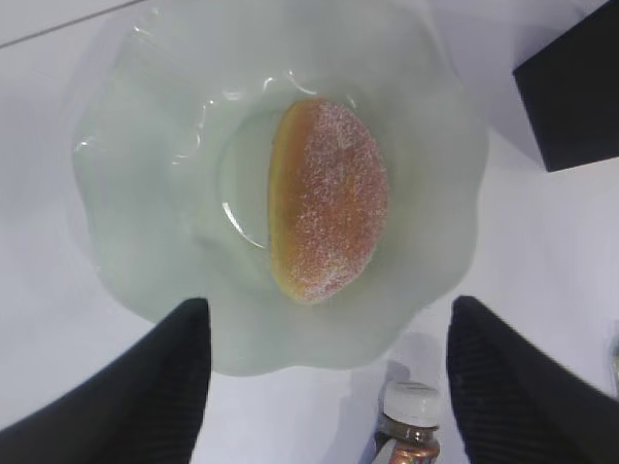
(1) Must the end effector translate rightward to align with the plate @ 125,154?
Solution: no
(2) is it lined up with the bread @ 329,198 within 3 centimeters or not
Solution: yes
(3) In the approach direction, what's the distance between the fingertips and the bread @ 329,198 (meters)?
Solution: about 0.141 meters
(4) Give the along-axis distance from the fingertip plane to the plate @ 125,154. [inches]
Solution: about 6.7 inches
